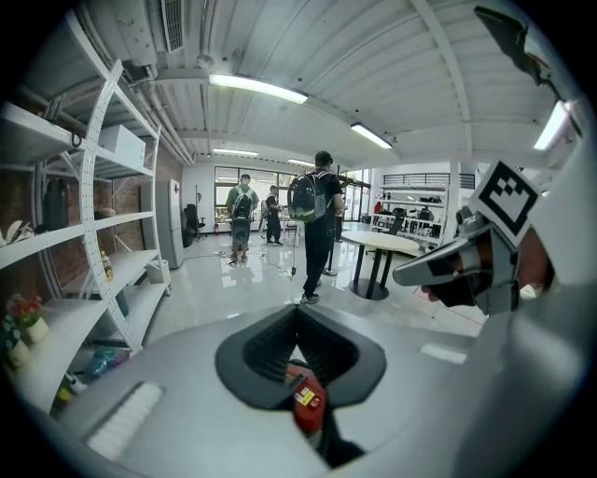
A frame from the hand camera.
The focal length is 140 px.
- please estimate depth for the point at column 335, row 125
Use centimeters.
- 249.8 cm
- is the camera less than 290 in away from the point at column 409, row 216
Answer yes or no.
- yes
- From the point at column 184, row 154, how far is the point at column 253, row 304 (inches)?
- 170.9 in
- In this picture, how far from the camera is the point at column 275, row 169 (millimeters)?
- 5167 mm
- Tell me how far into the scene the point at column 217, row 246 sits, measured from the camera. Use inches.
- 136.4 in
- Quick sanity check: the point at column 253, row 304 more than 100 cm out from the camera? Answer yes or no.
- yes
